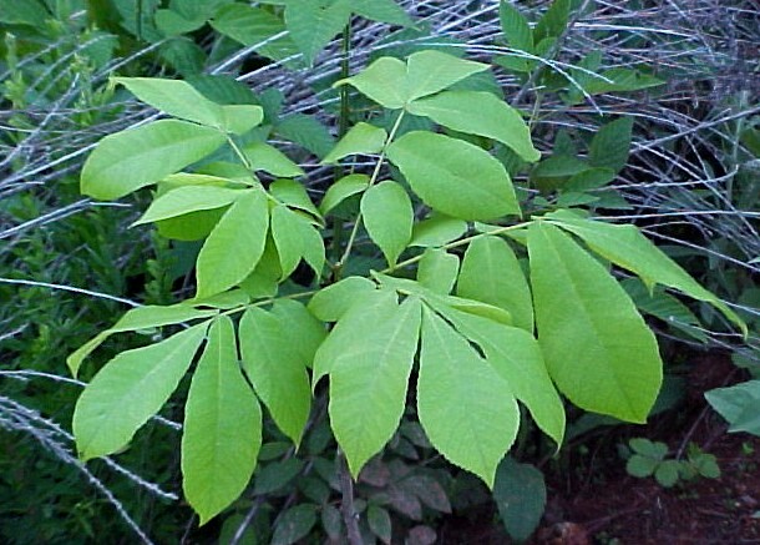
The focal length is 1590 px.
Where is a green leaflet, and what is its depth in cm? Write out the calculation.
Position in the image: (219, 427)
Edge pixels: (212, 516), (224, 317)
Apparent size = √((224 - 212)² + (516 - 317)²) = 199 px
Real size ≈ 12.0 cm
Depth = focal length · real size / apparent size = 1590 · 12.0 / 199 = 95.9 cm
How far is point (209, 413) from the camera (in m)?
0.956
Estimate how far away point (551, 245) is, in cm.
101.8
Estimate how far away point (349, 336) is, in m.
0.946
